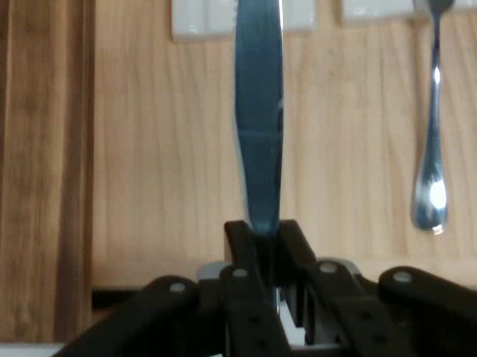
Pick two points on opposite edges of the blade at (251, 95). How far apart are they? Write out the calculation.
Physical size ≈ 1.4 cm
Edge pixels: (235, 95), (282, 95)
Apparent size = 282 - 235 = 47 px
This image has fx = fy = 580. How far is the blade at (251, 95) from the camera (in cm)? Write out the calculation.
Distance from the camera = focal length * physical size / apparent size = 580 * 1.4 / 47 = 17.3 cm
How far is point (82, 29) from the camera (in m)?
0.338
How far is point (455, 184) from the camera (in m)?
0.383
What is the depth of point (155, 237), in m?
0.416
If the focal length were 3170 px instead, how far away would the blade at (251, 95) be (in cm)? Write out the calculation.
Distance from the camera = focal length * physical size / apparent size = 3170 * 1.4 / 47 = 94.4 cm
